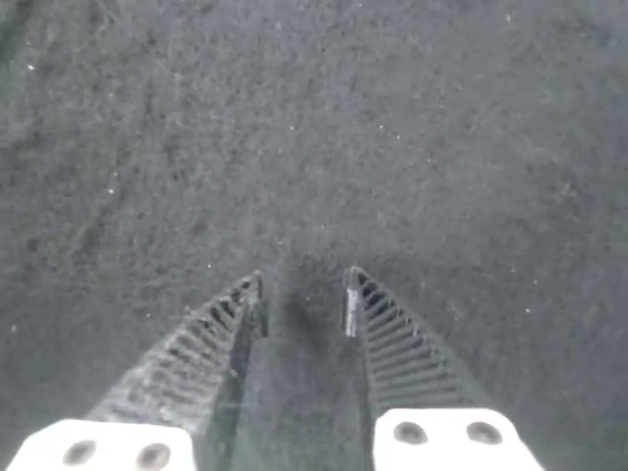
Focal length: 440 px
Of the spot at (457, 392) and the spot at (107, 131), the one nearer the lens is the spot at (457, 392).
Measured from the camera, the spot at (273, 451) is 0.131 metres away.
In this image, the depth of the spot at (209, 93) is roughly 0.137 metres.
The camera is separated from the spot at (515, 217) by 0.129 metres.
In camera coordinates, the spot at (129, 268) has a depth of 0.136 metres.
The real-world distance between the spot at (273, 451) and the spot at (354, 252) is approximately 0.063 metres.
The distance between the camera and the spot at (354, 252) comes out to 0.132 metres.
